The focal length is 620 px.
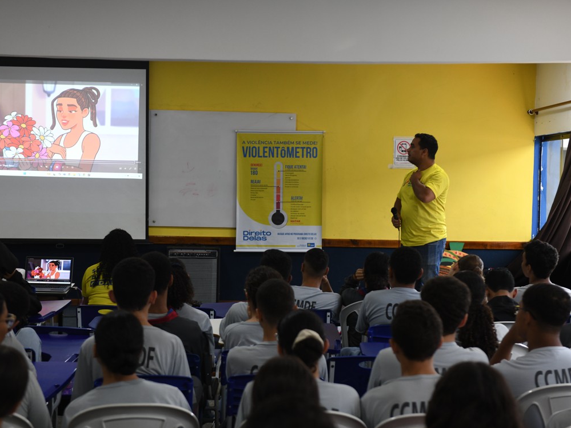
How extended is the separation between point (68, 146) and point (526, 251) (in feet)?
14.6

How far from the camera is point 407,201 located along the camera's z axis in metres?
4.64

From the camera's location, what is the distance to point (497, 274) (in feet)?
12.0

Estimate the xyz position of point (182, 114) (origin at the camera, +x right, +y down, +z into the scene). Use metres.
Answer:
(-1.07, -1.04, 6.36)

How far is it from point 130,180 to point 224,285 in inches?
57.6

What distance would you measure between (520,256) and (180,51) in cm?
402

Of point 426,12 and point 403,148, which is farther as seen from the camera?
point 403,148

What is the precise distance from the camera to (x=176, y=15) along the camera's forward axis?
510cm

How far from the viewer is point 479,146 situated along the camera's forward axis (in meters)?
6.58

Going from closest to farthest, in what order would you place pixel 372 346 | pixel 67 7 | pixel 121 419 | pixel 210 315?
pixel 121 419, pixel 372 346, pixel 210 315, pixel 67 7

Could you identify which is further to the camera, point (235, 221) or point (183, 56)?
point (235, 221)

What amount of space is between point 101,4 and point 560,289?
167 inches

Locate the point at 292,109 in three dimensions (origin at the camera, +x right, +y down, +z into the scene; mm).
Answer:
(78, -1098, 6465)

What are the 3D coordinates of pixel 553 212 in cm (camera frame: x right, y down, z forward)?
(258, -1, 598)

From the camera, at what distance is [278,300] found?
8.18 ft

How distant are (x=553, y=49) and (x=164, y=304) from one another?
3.99 meters

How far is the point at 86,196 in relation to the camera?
625 cm

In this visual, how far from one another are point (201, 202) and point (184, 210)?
0.20m

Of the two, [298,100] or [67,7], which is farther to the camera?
[298,100]

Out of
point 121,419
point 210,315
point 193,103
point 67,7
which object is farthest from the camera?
point 193,103

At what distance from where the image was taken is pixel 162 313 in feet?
9.71

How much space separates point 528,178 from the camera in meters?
6.66

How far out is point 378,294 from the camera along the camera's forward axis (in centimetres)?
329
